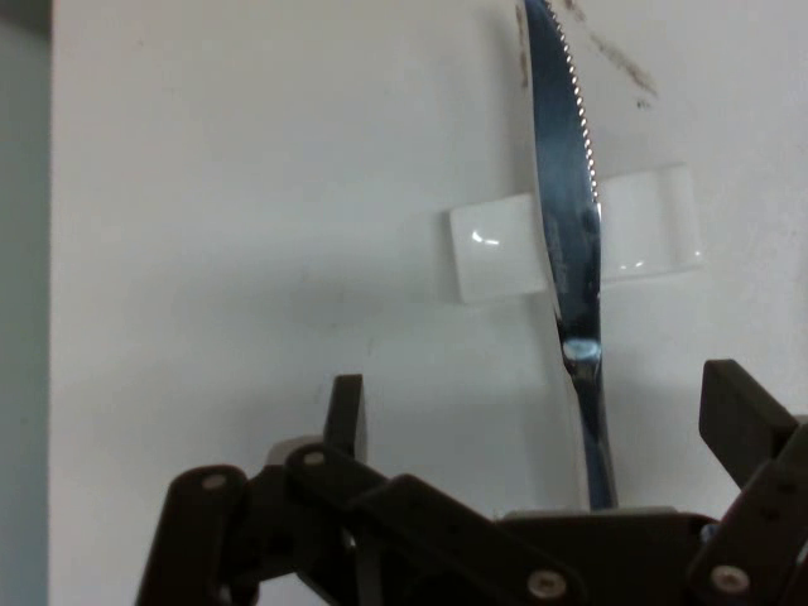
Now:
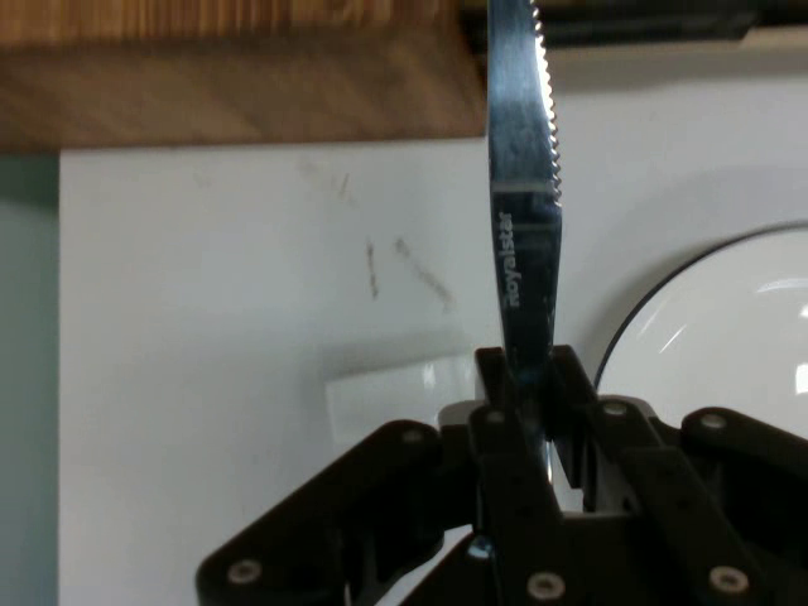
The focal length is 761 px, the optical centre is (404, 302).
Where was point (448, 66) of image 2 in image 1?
out of view
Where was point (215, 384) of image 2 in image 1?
[279, 218]
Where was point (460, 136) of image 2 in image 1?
out of view
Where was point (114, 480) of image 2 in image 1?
[134, 352]
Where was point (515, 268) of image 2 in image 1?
moved
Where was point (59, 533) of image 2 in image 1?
[58, 424]
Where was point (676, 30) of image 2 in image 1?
out of view
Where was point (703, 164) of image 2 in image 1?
out of view
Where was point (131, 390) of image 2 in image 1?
[159, 226]
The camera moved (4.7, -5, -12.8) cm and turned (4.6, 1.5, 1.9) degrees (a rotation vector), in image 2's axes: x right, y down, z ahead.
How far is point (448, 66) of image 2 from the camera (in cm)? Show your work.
In image 1: out of view, so can't triangulate
Depth by eye ≈ 28.7 cm
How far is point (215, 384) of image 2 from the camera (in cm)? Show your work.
In image 1: (279, 218)
Lens distortion: small
Without the rotation = (279, 218) rotated by (-4.6, -1.5, -1.9) degrees = (257, 284)
Parallax in y = 284 - 384 = -100 px
Pixels from centre = 284 - 302 = -18 px
Depth = (focal length × move down - pixels from centre × move ahead) / parallax = (761 × (-5) - (-18) × (-12.8)) / (-100) = (-3805 - 230.4) / (-100) = -4035.4 / (-100) = 40.4 cm
